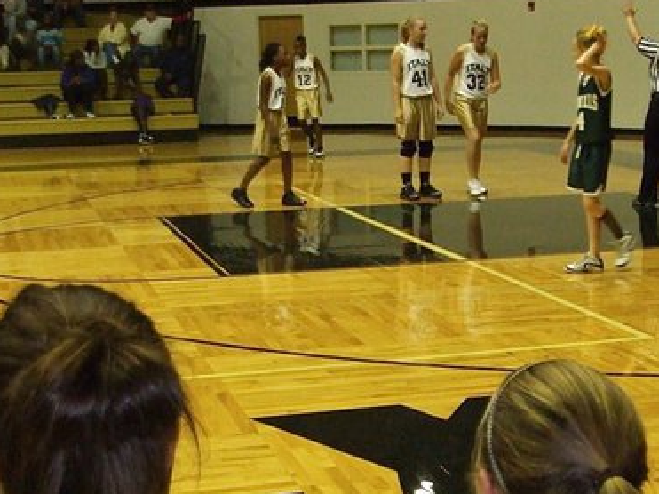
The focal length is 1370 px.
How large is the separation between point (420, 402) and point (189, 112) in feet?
52.5

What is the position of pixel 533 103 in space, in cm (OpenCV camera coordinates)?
(318, -222, 2139)

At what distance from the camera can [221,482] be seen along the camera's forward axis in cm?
455

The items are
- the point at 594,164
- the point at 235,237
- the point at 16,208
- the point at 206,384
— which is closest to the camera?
the point at 206,384

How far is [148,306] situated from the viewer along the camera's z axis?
7595 mm

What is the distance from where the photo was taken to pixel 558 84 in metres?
20.9

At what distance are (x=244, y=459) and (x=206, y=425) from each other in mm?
467

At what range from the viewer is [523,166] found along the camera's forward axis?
15.5 metres

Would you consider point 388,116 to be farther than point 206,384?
Yes

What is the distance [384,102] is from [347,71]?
2.82ft

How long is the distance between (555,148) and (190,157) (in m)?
4.74

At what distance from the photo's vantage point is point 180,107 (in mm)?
20907

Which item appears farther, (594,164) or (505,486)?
(594,164)

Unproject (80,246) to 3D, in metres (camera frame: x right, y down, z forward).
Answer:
(-1.80, 0.00, 10.13)

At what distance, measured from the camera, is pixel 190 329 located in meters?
6.98

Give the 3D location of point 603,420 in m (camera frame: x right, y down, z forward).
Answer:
(0.33, 0.21, 1.61)

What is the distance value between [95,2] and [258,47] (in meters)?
2.81

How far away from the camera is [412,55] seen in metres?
12.4

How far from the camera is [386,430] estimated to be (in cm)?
503

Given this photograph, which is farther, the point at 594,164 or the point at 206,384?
the point at 594,164

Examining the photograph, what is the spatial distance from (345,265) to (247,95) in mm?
14809

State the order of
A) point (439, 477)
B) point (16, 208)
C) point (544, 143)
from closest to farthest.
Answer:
point (439, 477) → point (16, 208) → point (544, 143)

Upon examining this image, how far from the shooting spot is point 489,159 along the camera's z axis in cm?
1655
